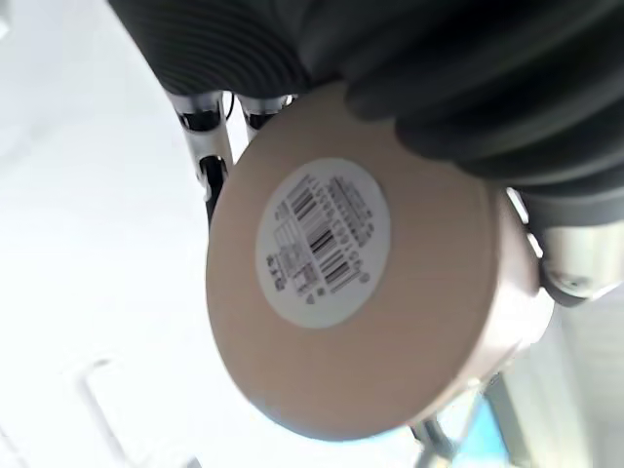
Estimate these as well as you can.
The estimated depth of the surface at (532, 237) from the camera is 3.0 inches.
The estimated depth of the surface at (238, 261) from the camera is 3.8 inches.
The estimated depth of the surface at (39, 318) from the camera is 23.5 inches.
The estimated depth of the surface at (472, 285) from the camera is 2.5 inches.
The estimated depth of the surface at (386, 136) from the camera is 2.9 inches.
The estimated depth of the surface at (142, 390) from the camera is 26.8 inches.
